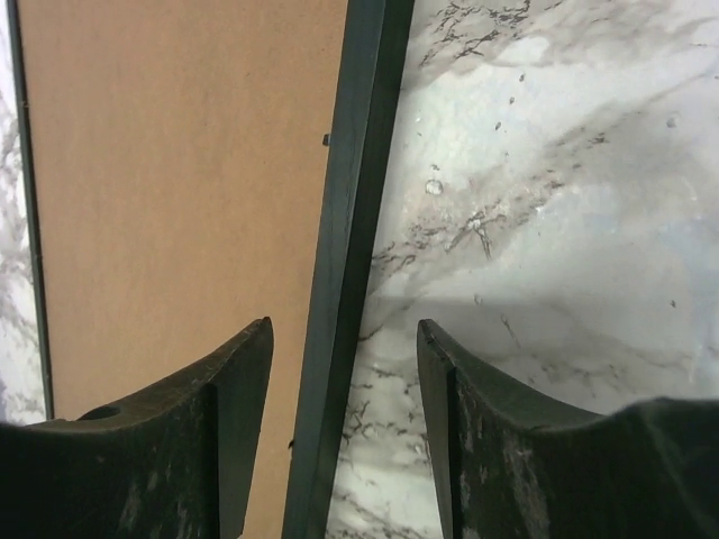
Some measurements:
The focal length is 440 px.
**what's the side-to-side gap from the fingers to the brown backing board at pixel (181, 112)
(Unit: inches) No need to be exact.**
3 in to the left

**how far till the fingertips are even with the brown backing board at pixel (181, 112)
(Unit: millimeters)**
123 mm

